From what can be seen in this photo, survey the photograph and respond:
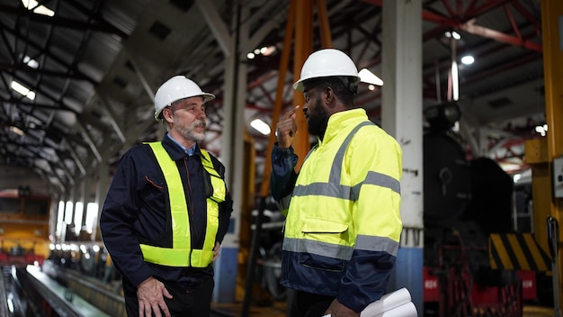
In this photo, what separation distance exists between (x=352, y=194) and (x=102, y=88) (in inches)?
609

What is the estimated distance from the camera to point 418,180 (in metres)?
5.20

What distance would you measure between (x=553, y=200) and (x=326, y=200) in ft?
7.16

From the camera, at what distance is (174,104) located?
8.84 feet

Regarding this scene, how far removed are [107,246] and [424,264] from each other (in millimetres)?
4249

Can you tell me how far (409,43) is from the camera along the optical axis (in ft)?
18.0

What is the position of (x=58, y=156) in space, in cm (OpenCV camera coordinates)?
(-1120, -11, 2670)

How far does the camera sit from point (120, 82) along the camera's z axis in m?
15.7

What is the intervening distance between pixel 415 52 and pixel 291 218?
3.82m

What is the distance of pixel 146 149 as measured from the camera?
2.53 metres

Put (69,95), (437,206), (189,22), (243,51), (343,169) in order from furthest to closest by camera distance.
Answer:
1. (69,95)
2. (189,22)
3. (243,51)
4. (437,206)
5. (343,169)

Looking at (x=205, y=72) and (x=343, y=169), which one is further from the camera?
(x=205, y=72)

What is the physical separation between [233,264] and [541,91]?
394 inches

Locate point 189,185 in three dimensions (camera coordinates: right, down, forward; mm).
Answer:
(-435, 130, 2506)

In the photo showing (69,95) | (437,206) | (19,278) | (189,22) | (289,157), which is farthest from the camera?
(69,95)

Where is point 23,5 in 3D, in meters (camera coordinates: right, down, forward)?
(-5.51, -3.26, 11.35)

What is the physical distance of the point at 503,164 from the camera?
71.1 ft

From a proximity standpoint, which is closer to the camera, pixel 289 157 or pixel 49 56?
pixel 289 157

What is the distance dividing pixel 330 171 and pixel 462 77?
13779mm

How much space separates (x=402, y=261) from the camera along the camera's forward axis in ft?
16.8

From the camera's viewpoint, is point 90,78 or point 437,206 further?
point 90,78

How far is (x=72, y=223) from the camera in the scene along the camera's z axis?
23547 mm

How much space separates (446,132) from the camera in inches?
268
